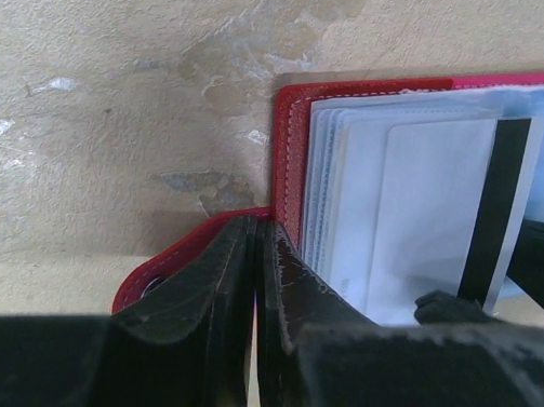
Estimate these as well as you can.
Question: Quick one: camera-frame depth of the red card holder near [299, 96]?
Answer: 5.4 in.

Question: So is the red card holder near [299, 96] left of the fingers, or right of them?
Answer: Right.

